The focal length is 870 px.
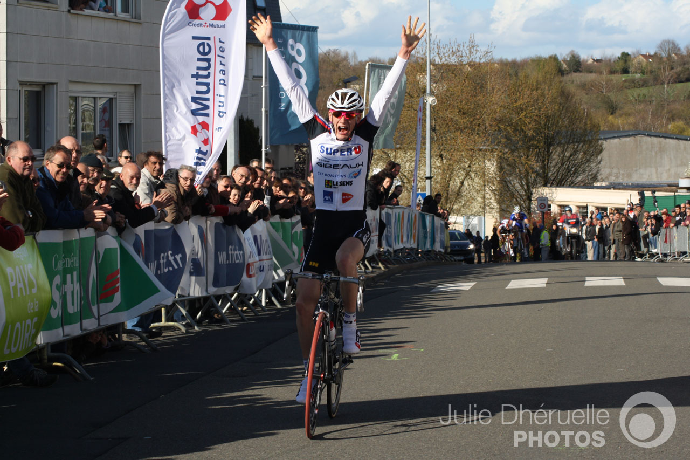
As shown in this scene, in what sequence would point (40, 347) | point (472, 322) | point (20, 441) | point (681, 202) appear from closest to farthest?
point (20, 441) → point (40, 347) → point (472, 322) → point (681, 202)

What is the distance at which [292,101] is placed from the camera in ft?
22.6

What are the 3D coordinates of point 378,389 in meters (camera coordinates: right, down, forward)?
(0.28, 1.32, 7.27)

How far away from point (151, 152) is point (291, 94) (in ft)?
15.4

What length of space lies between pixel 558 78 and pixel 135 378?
221 feet

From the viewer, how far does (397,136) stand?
60188 millimetres

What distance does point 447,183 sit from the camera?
61.3m

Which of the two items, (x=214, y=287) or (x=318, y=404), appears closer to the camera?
(x=318, y=404)

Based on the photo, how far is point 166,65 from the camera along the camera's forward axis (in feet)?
40.0

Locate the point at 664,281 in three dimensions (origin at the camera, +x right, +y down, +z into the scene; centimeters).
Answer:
(629, 101, 1717)

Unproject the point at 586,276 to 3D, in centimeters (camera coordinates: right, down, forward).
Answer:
(514, 100, 1862)

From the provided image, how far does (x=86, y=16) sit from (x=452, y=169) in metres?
43.3

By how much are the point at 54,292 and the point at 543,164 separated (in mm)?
62081

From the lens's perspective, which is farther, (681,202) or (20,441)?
(681,202)

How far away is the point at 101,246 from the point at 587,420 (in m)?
5.00

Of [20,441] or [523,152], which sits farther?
[523,152]

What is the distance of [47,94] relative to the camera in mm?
19297

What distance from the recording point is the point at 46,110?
759 inches

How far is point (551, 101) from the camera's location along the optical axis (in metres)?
65.0

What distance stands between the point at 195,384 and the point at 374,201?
11364 millimetres

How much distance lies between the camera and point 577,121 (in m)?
66.6

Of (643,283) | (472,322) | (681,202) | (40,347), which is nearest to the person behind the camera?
(40,347)

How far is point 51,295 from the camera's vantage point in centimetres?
748
